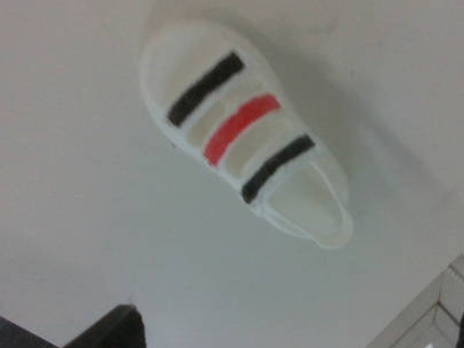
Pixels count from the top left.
required jaw opening for the whole shoe @ column 242, row 144	1.9 in
the whole shoe @ column 242, row 144 longest visible dimension	5.2 in
the whole shoe @ column 242, row 144 distance from viewpoint	8.7 in
